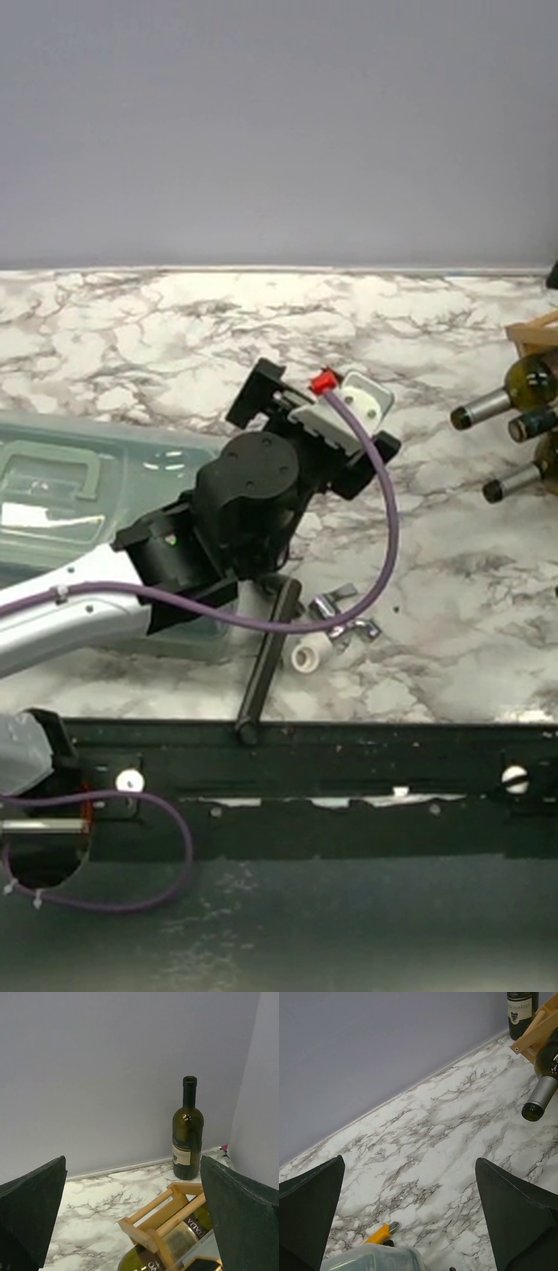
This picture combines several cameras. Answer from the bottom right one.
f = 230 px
how far is it the rack seen at (549, 1018) to the marble mid-table seen at (409, 1162)
A rough figure will do. ~38cm
how far is it the surface at (421, 1166) to the surface at (287, 1206)
A rough figure will do. ~44cm
how far is it the surface at (371, 1082) to the surface at (346, 1004)
A rough figure will do. ~21cm
how far is it the surface at (435, 1194) to the surface at (337, 1153)
A rough figure will do. ~32cm
Of the rack seen at (549, 1018) and the marble mid-table seen at (409, 1162), is the latter farther from the camera? (Y/N) Y
